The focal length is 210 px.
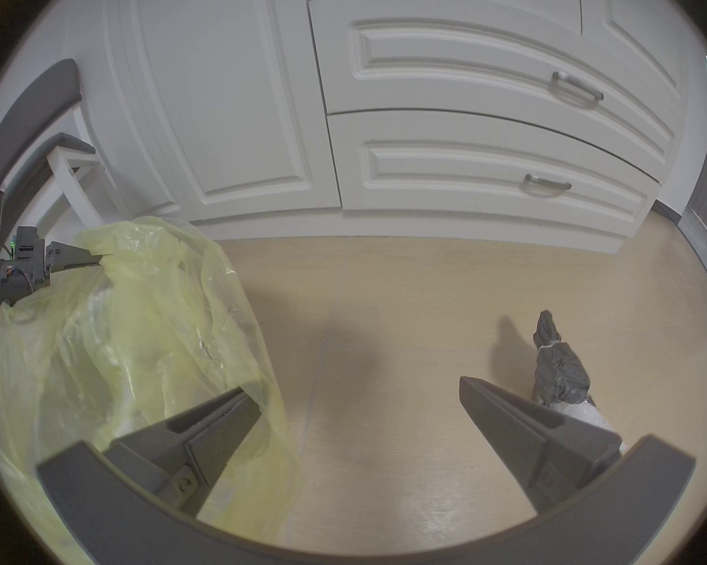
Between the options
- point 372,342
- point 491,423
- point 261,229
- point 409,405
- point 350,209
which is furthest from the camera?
point 261,229

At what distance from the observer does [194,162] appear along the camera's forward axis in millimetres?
338

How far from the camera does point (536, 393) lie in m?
0.178

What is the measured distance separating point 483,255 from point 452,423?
1.095 feet

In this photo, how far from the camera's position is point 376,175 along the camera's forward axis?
337mm

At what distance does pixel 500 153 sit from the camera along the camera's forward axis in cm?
25.4

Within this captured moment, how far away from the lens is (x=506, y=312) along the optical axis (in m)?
0.304

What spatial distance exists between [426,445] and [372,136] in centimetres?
44.7

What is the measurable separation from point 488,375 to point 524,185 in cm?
33.9

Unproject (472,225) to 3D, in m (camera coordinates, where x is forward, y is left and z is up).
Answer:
(0.390, -0.254, 0.122)

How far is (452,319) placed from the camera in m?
0.314

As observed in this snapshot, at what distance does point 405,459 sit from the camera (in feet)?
0.656

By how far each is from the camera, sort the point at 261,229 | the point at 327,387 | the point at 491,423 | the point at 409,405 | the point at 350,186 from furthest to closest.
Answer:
the point at 261,229 > the point at 350,186 > the point at 327,387 > the point at 409,405 > the point at 491,423

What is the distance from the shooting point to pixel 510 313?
30.1 centimetres

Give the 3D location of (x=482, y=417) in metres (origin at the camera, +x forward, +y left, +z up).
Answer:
(0.067, -0.053, -0.057)

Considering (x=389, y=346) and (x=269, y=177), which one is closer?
(x=389, y=346)

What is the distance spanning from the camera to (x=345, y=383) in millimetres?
274

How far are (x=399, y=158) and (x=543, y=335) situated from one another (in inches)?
13.27

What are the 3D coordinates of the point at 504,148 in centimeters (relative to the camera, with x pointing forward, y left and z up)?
(24.7, -24.4, 21.9)

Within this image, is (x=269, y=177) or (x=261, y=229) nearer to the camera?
(x=269, y=177)

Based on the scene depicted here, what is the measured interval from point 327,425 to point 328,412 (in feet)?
0.062

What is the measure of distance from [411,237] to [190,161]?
0.528 meters
